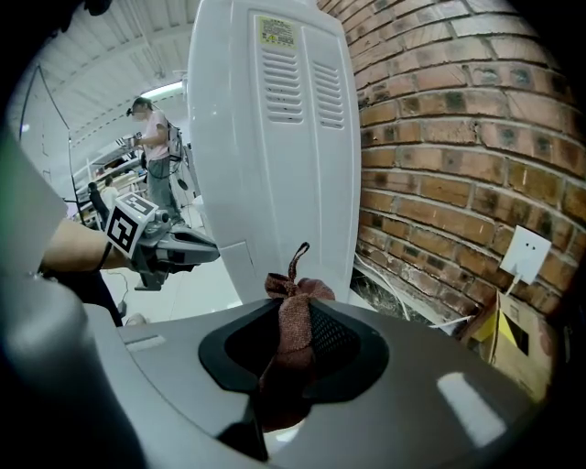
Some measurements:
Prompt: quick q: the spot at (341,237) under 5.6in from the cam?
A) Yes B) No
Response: B)

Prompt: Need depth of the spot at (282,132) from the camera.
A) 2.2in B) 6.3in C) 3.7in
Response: B)

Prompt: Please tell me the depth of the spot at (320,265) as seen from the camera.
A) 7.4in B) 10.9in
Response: B)

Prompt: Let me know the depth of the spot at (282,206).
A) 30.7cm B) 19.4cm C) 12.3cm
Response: B)

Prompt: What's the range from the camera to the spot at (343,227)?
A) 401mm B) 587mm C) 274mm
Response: C)

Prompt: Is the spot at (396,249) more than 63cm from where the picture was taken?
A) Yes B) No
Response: B)

